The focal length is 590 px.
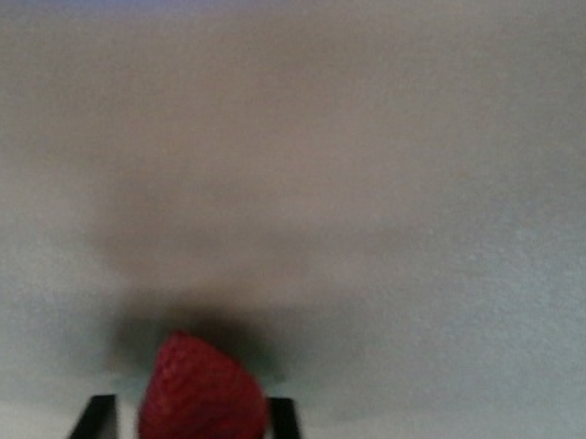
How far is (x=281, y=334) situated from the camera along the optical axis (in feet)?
0.461

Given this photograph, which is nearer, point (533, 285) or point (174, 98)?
point (174, 98)

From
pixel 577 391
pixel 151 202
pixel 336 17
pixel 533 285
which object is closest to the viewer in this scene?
pixel 336 17

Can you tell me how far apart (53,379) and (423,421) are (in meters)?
0.104

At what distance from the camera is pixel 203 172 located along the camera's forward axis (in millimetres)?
106

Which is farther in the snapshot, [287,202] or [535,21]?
[287,202]

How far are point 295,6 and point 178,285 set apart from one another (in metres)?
0.067

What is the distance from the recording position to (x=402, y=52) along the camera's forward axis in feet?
0.302

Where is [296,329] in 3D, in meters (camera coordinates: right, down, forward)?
(0.001, 0.026, 0.139)

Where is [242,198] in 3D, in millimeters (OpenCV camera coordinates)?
(-10, -4, 111)

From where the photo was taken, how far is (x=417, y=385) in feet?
0.515

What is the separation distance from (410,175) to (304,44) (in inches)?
1.30

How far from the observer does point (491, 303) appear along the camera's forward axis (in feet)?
0.444

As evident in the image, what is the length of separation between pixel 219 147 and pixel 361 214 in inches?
1.23

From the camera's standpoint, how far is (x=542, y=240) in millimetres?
122

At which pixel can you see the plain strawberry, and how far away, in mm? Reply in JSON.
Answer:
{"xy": [201, 408], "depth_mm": 127}

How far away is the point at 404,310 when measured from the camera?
0.136 metres

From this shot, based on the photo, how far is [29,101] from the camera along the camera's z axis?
0.310 ft
